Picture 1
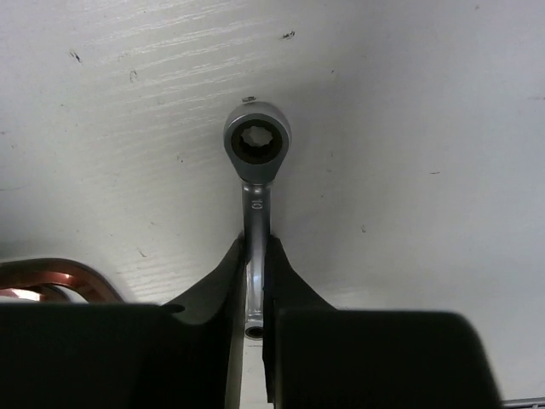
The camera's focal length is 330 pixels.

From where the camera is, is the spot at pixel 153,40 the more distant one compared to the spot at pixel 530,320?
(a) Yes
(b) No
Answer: (b) No
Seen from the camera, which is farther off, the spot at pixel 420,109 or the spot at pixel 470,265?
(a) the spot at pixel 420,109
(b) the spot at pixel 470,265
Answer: (b) the spot at pixel 470,265
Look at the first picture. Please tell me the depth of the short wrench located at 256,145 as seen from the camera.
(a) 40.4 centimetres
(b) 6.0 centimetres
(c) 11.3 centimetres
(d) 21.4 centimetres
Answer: (c) 11.3 centimetres
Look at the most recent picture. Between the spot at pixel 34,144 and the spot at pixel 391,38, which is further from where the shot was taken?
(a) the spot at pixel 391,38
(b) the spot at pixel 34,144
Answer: (b) the spot at pixel 34,144
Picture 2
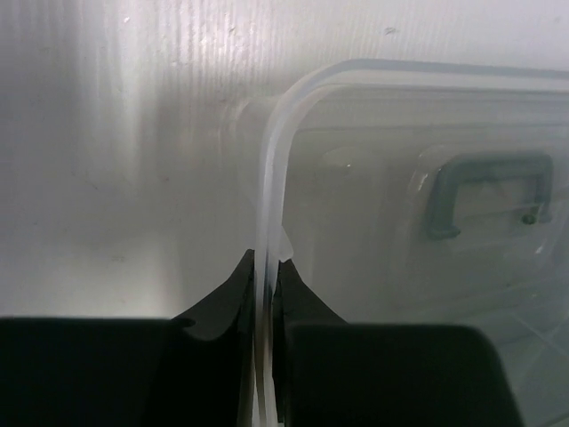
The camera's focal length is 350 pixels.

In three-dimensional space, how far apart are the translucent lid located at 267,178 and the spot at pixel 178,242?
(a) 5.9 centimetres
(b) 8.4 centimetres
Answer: (a) 5.9 centimetres
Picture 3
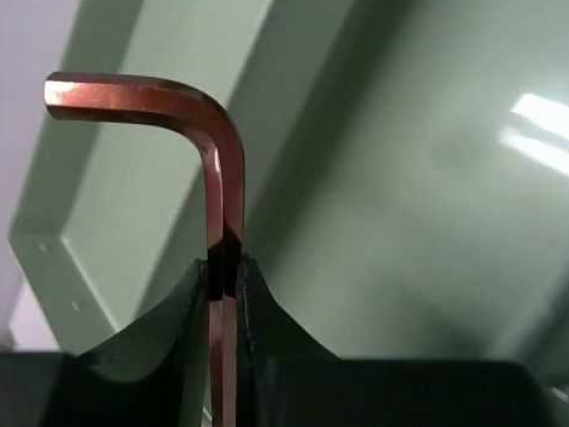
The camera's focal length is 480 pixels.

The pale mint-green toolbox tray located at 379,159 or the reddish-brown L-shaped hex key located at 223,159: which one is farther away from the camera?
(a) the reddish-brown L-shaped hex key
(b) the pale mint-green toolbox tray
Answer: (b) the pale mint-green toolbox tray
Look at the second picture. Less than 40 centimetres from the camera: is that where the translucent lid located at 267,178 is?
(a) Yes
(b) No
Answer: (a) Yes
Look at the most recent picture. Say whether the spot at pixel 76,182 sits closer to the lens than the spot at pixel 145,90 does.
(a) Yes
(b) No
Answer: (b) No
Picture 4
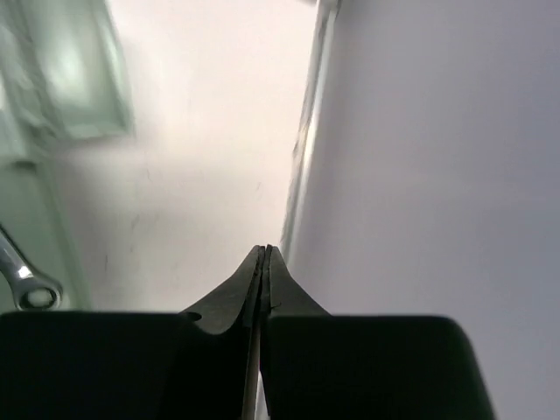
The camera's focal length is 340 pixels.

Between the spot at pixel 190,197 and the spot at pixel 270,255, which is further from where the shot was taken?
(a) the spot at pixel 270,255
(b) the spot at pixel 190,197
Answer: (b) the spot at pixel 190,197
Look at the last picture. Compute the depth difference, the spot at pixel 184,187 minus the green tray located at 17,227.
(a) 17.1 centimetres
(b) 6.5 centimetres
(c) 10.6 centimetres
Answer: (b) 6.5 centimetres
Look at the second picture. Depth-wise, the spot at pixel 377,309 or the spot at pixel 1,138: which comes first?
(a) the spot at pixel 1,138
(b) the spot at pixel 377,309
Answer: (a) the spot at pixel 1,138
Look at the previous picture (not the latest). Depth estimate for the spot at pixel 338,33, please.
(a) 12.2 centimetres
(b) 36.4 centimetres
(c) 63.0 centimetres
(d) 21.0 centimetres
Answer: (d) 21.0 centimetres
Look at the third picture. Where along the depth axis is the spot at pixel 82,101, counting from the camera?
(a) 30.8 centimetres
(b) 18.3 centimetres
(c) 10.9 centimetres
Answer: (c) 10.9 centimetres
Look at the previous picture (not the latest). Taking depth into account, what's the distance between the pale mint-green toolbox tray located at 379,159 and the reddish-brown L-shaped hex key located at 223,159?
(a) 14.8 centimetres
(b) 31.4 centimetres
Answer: (a) 14.8 centimetres
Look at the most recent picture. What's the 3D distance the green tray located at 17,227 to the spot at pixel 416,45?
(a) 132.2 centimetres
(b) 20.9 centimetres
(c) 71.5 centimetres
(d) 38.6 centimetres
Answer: (d) 38.6 centimetres
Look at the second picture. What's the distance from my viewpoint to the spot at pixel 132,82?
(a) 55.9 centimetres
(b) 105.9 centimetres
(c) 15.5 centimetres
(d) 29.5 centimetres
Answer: (c) 15.5 centimetres
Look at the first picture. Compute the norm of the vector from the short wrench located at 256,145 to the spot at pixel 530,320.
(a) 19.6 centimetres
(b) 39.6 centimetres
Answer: (a) 19.6 centimetres
